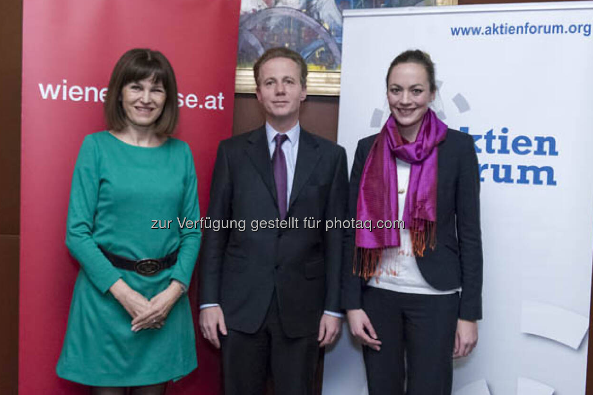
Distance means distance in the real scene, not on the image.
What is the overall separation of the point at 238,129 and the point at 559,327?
187cm

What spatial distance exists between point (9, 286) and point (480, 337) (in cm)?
250

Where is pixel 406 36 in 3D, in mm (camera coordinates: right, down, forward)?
(535, -784, 2291)

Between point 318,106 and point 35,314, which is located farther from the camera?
point 318,106

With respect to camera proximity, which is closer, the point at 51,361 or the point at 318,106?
the point at 51,361

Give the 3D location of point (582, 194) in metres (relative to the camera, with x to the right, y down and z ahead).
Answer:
(1.30, -0.01, 2.18)

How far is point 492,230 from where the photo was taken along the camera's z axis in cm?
226

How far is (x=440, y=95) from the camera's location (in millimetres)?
2283

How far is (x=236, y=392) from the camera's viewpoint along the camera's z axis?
1844 mm

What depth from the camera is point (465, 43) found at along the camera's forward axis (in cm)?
225

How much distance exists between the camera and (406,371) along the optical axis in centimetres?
202

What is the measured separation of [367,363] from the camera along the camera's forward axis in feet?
6.35

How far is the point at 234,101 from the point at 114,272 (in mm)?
1207

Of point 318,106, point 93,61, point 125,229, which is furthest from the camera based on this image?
point 318,106

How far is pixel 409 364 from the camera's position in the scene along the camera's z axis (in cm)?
188

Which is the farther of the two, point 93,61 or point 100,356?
point 93,61

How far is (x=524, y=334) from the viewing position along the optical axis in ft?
7.36

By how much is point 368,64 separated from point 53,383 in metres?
2.06

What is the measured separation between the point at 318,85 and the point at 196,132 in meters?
0.78

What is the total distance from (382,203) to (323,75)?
1.01m

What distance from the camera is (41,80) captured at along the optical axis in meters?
1.96

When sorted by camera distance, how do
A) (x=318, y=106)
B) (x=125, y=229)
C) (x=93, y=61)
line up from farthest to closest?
(x=318, y=106) > (x=93, y=61) > (x=125, y=229)

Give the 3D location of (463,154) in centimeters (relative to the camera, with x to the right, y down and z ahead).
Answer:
(65, -17, 185)
